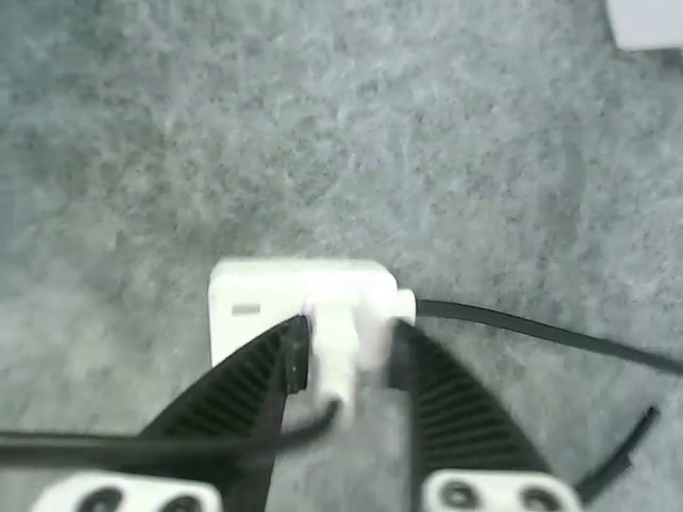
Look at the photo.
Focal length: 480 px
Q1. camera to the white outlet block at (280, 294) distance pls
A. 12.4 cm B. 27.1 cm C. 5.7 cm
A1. A. 12.4 cm

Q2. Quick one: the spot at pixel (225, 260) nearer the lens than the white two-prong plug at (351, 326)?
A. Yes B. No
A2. B. No

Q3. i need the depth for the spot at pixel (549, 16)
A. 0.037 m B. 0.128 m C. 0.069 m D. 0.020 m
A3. B. 0.128 m

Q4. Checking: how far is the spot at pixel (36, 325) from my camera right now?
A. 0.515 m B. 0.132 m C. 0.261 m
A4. B. 0.132 m

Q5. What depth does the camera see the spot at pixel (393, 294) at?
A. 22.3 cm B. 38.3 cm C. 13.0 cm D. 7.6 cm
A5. C. 13.0 cm

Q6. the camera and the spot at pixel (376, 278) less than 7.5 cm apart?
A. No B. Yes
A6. A. No

